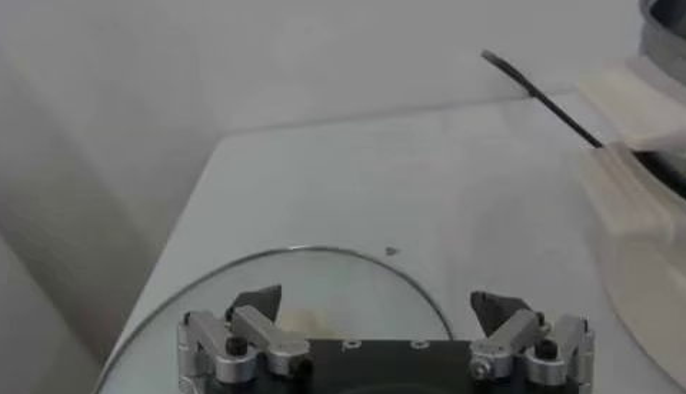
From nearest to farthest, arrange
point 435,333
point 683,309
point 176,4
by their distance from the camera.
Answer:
1. point 683,309
2. point 435,333
3. point 176,4

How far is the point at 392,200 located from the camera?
1.709 feet

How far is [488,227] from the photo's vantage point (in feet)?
1.523

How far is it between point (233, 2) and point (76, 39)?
221mm

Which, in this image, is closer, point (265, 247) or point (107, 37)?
point (265, 247)

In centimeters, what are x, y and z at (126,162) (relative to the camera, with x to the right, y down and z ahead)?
(-33.5, -5.4, 73.2)

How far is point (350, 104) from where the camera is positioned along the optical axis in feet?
2.201

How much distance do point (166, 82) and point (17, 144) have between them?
0.268 meters

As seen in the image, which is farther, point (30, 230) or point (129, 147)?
point (30, 230)

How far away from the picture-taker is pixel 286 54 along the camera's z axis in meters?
0.630

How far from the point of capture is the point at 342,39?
617 millimetres

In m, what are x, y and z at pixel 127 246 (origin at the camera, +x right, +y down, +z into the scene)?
(-0.378, 0.086, 0.833)

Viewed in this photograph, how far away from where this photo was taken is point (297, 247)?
0.474m

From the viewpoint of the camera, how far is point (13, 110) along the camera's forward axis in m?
0.683

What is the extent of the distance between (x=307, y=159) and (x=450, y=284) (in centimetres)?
27.7

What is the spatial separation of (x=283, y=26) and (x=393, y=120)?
0.196 metres

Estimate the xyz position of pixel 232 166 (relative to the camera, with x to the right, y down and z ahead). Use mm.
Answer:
(-148, -41, 632)

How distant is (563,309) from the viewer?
1.228 feet

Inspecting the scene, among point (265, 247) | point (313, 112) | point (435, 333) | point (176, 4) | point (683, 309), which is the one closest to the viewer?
point (683, 309)

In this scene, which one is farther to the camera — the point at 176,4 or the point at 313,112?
the point at 313,112

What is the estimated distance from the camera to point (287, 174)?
591 millimetres

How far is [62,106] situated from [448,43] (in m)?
0.554

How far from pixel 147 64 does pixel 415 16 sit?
14.42 inches
